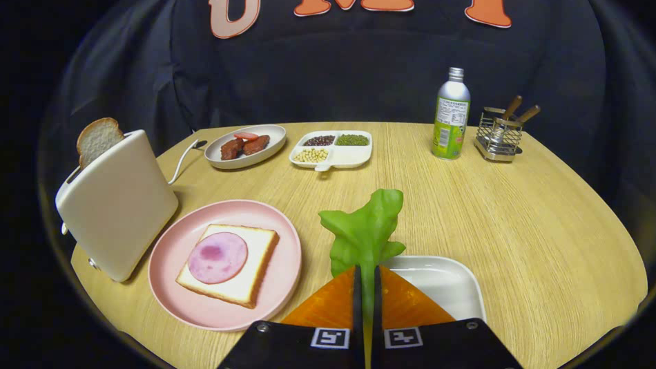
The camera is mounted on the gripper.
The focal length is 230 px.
[INFO] est. distance the bread at (256, 261) to the white tray at (449, 281) (inches): 7.8
[INFO] est. distance the point at (541, 279) to the point at (507, 183) (inches): 9.3
[INFO] est. distance the point at (320, 197) to the point at (434, 166) (inches): 9.1
[INFO] est. distance the point at (219, 112) to the point at (521, 119) (inches): 43.5
[INFO] the white tray at (449, 281) camera distance (inches): 7.1
[INFO] closest to lens, the point at (507, 183) or the bread at (256, 261): bread at (256, 261)
[INFO] nearest to cam (the point at (320, 197)|the point at (541, 279)): point at (541, 279)
[INFO] the point at (521, 119) z-depth (inches): 12.0
